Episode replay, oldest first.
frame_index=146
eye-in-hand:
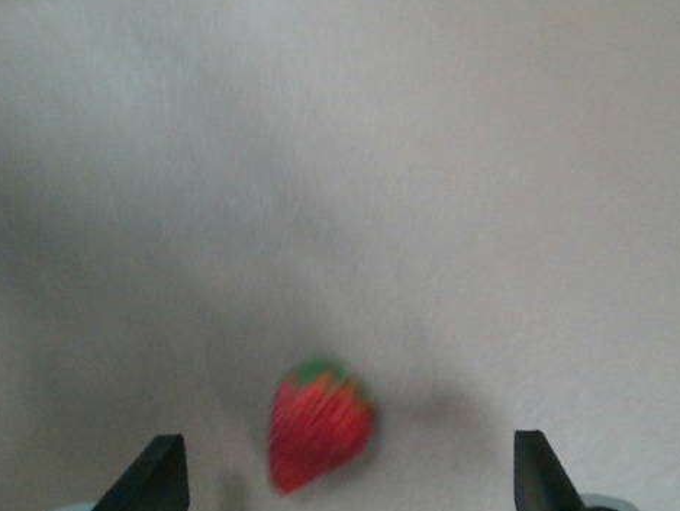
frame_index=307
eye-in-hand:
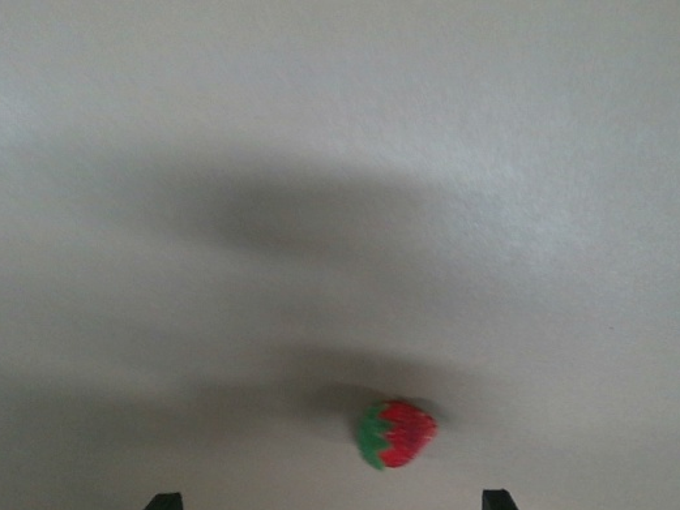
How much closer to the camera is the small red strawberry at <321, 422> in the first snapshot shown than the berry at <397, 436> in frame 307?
1.8 inches.

